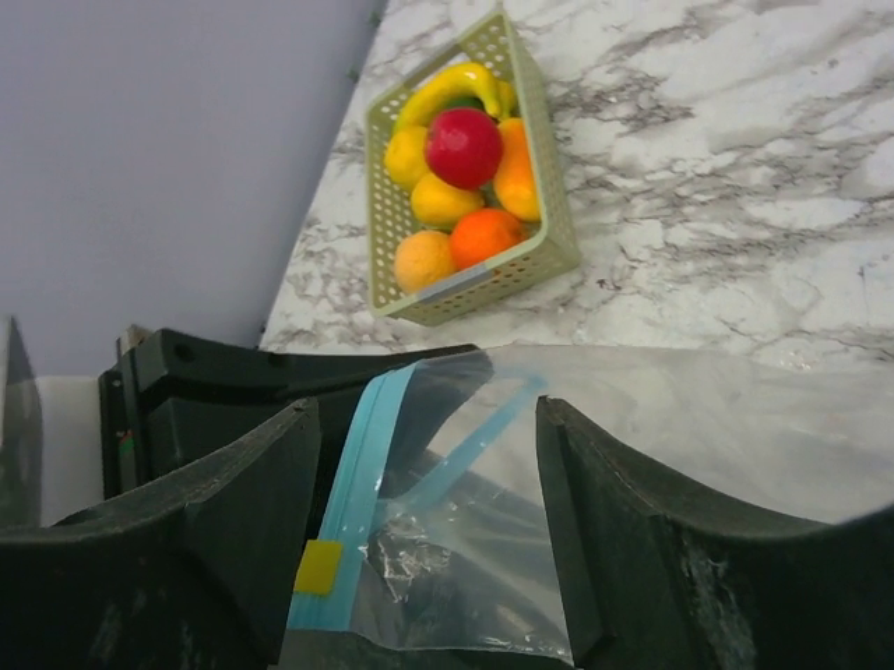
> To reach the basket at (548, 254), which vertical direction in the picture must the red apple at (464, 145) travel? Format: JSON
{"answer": "down"}
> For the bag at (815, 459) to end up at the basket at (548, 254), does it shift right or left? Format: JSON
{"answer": "left"}
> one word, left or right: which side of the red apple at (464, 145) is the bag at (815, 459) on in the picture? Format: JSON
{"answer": "right"}
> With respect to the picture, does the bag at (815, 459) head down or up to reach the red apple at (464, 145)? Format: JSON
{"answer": "up"}
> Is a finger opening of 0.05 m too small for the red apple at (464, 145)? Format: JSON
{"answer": true}
